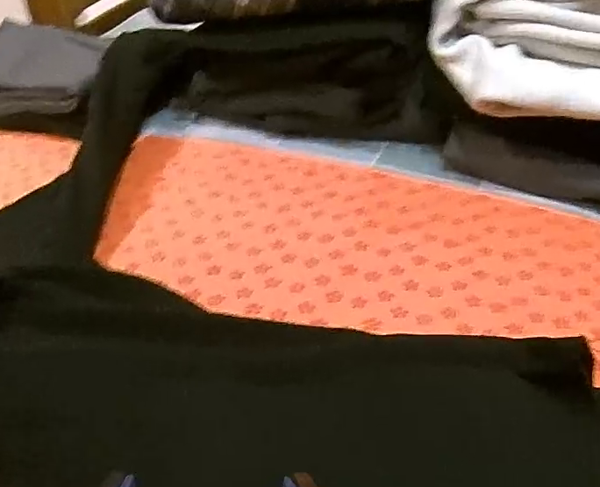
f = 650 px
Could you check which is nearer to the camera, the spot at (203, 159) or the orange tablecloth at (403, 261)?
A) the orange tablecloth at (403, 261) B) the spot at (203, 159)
A)

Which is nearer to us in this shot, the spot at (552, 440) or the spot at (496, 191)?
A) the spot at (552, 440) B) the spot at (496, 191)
A)

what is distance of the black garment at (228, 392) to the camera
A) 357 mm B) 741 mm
A)

